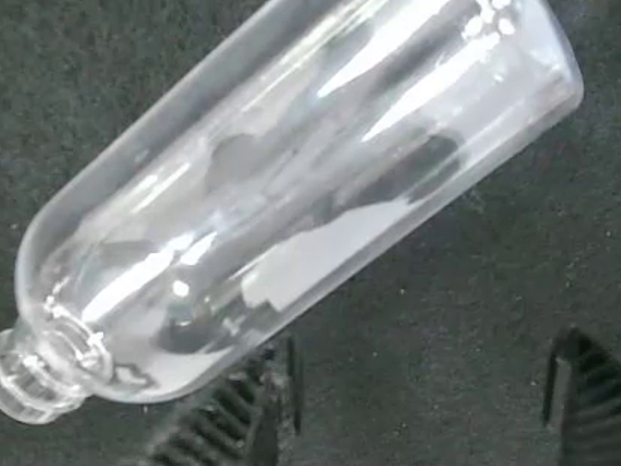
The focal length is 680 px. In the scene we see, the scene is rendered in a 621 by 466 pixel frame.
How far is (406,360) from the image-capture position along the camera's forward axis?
15.1 cm

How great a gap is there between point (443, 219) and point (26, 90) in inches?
3.23

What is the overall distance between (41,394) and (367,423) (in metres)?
0.075

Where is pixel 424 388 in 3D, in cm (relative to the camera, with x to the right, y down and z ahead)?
(2.6, 3.6, 15.4)

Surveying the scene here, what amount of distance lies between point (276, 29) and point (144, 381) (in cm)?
6.3

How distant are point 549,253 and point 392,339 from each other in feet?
0.127

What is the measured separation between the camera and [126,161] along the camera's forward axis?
12.5cm

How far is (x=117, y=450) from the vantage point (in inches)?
6.34

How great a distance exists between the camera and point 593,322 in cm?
14.6

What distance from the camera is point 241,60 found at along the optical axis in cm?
12.1

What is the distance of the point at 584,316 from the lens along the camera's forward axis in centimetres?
14.5

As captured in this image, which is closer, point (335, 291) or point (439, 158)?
point (439, 158)

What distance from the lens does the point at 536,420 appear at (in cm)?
15.7

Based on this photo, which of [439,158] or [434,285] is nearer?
[439,158]

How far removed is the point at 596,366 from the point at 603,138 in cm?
4.5

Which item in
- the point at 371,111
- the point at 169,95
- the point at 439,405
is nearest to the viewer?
the point at 371,111

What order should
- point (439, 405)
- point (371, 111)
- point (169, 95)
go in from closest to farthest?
point (371, 111)
point (169, 95)
point (439, 405)

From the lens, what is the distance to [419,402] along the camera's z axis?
0.511 feet

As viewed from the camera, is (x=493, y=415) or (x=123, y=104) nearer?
(x=123, y=104)

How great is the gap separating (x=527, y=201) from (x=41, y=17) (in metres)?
0.096

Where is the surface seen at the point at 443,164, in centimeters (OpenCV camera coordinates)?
(2.0, -1.0, 10.2)

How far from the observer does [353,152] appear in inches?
3.98

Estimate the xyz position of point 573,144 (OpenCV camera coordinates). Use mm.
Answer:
(51, -17, 130)
